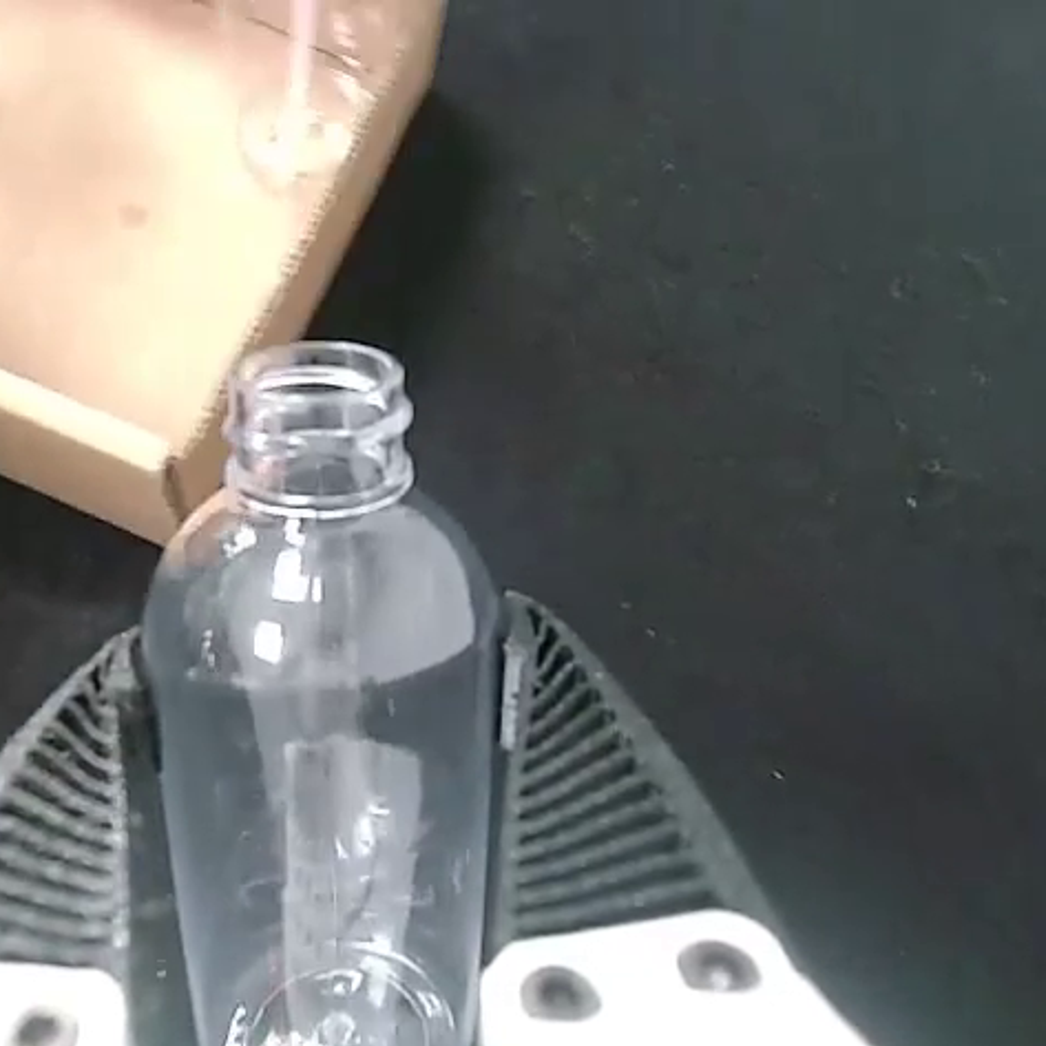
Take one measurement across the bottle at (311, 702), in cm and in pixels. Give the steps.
True size ≈ 4.0 cm
Endpoints: (155, 702), (494, 702)
Size in the image = 494 - 155 = 339 px
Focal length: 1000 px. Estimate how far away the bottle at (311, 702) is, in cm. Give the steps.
Distance = focal length × true size / size in the image = 1000 × 4.0 / 339 = 11.8 cm
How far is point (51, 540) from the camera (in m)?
0.220
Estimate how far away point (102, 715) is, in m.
0.112
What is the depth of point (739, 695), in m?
0.222
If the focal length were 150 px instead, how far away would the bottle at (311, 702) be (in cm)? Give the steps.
Distance = focal length × true size / size in the image = 150 × 4.0 / 339 = 1.8 cm
